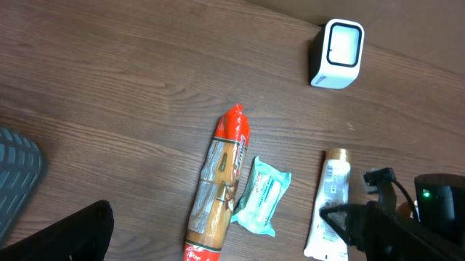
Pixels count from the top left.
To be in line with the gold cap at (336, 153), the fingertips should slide 21.0 centimetres to the right.
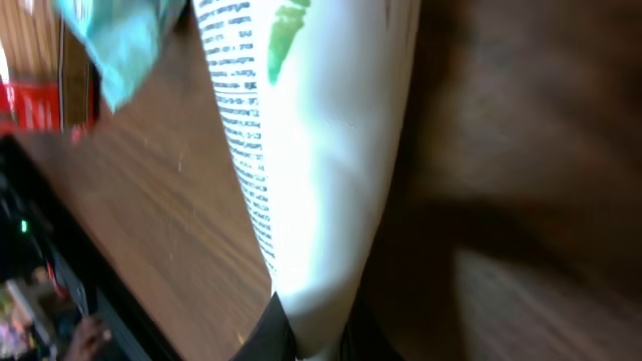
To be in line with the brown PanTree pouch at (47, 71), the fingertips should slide 14.7 centimetres to the left.
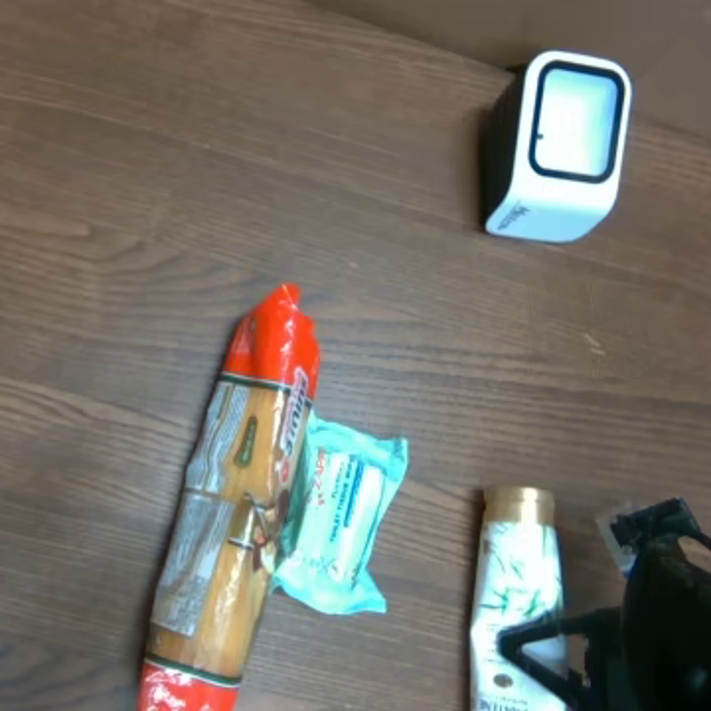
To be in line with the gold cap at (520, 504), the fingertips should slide 17.1 centimetres to the right.
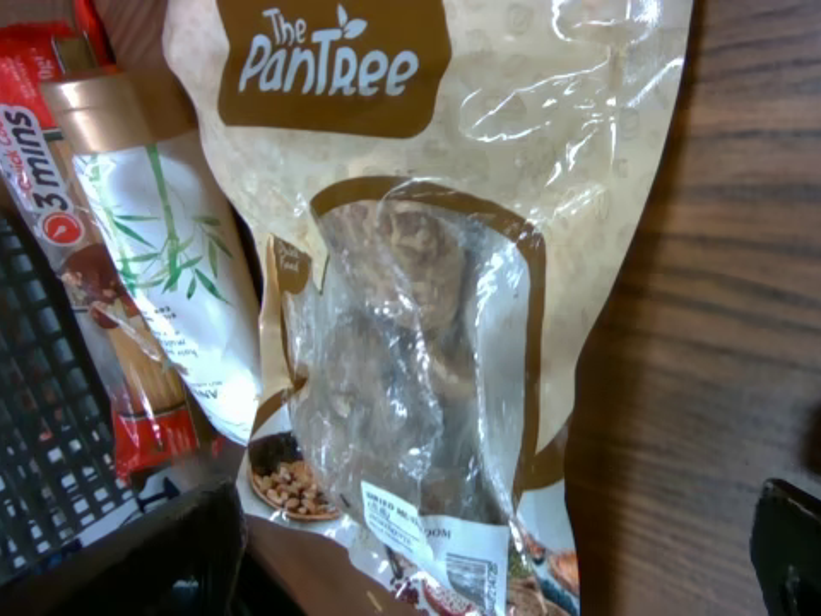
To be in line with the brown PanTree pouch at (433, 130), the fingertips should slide 1.2 centimetres to the left.
